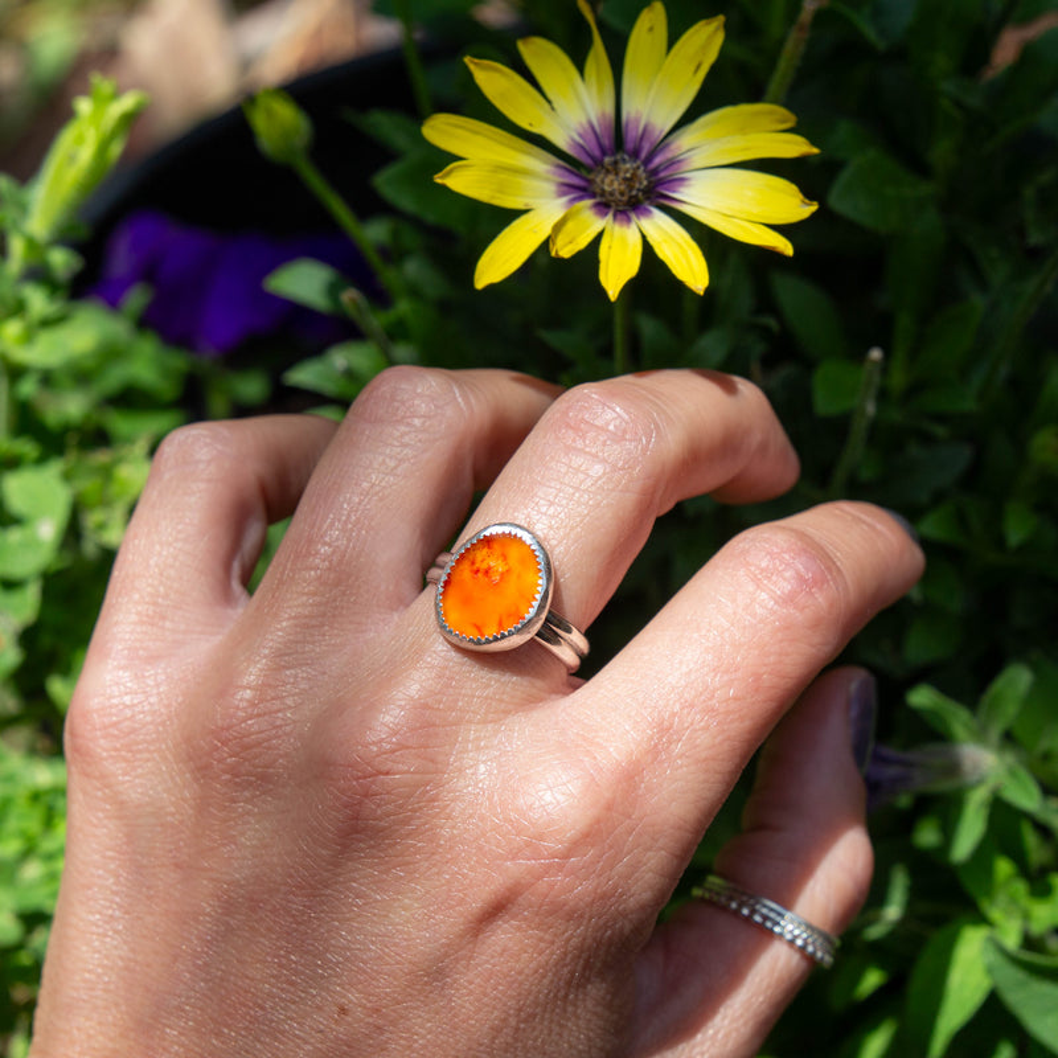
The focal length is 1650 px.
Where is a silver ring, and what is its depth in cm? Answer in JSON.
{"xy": [501, 595], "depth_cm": 20.0}
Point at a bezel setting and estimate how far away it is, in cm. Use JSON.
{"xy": [532, 610], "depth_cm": 20.0}
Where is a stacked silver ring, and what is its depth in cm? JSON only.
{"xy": [771, 918], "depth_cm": 21.8}
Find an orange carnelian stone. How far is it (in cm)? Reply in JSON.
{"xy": [491, 587], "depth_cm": 20.0}
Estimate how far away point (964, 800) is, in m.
0.25
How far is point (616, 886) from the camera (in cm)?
20.0
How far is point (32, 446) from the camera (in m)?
0.29
